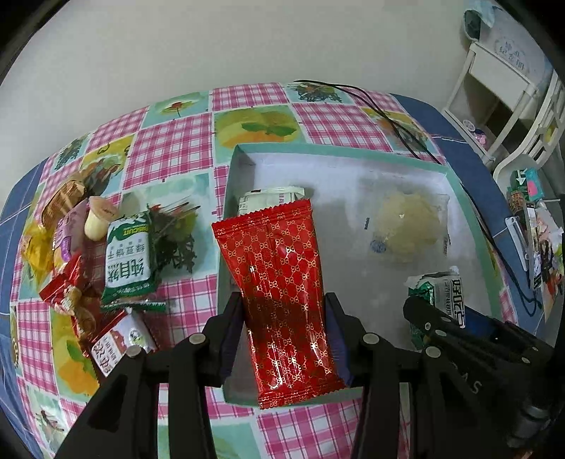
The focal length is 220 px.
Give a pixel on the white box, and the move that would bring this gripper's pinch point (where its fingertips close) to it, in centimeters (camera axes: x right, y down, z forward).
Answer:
(353, 235), offset (6.8, -4.1, 6.7)

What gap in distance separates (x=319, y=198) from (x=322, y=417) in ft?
0.661

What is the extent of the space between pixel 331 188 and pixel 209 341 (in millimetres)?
190

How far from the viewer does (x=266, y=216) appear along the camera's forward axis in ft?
0.398

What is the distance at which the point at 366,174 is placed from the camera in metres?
0.233

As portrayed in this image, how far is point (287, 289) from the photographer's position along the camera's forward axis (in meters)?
0.113

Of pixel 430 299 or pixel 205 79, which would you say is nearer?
pixel 430 299

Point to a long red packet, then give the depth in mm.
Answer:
(279, 275), 114 mm

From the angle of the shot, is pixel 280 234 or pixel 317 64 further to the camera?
pixel 317 64

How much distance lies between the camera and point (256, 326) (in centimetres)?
11.0

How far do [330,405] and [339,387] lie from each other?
0.194 feet

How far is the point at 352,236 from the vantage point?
0.197m

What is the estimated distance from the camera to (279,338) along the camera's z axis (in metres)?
0.109

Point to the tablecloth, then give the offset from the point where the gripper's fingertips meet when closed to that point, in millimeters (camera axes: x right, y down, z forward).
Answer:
(177, 148), offset (-132, -154, 104)

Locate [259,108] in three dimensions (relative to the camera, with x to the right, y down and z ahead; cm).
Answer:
(-3.3, -19.9, 27.8)

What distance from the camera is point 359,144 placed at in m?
0.258

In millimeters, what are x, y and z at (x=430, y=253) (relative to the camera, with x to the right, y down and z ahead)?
(162, 12, 194)

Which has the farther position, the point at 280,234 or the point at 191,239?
the point at 191,239

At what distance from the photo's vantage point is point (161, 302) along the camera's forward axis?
0.154 m

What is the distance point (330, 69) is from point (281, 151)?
285mm
